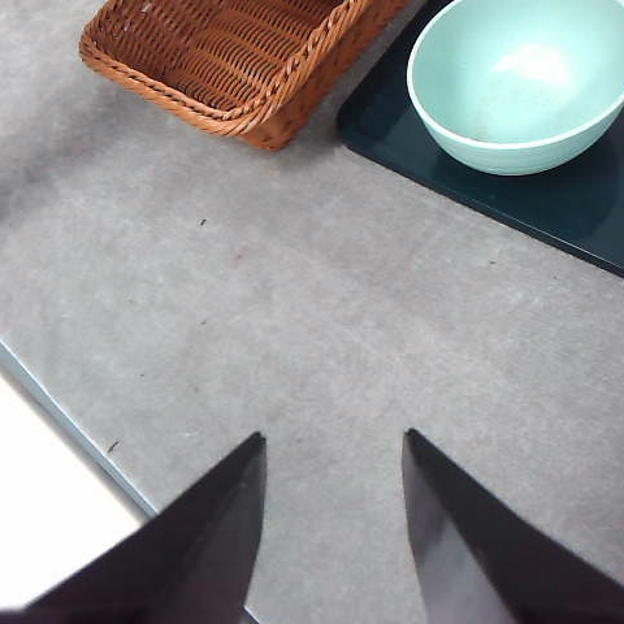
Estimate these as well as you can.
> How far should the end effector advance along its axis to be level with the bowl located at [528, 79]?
Around 0.288 metres to go.
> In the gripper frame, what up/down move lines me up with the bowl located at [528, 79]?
Shift 0.073 metres up.
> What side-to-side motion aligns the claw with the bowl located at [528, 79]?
That's 0.122 metres right.
